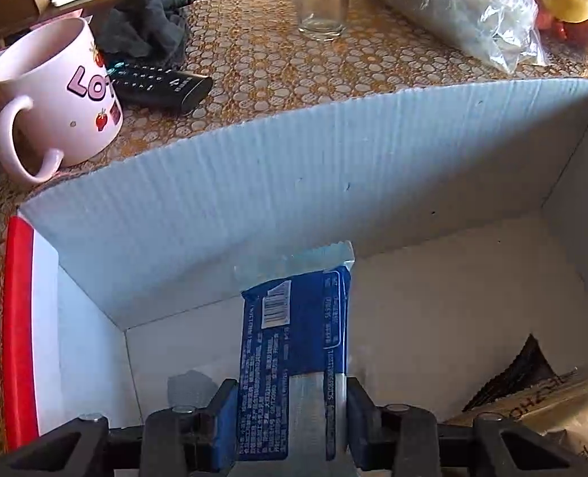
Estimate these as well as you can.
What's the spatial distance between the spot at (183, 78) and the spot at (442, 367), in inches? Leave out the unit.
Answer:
11.1
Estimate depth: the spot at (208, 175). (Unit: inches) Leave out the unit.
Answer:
6.1
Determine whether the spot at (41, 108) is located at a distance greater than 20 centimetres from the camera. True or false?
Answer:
true
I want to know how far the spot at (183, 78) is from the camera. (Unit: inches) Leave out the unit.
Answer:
12.6
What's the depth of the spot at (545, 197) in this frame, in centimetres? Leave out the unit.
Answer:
22.9
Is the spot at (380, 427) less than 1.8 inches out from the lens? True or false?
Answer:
false
